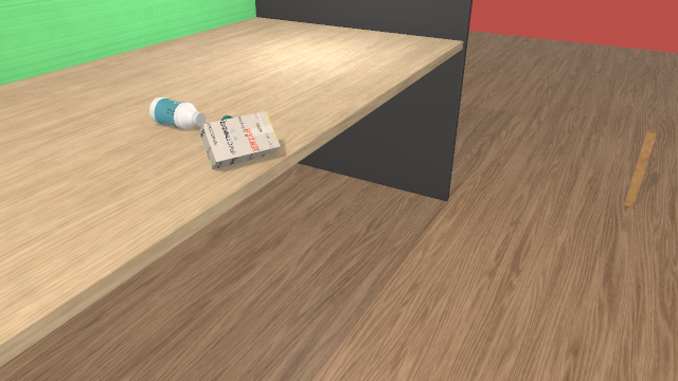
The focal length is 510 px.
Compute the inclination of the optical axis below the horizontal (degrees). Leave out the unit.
29
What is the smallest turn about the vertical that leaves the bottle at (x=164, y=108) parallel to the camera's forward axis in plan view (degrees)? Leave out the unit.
62
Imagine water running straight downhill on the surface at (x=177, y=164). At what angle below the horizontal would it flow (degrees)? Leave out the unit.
0
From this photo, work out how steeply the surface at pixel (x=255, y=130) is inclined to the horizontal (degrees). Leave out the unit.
47
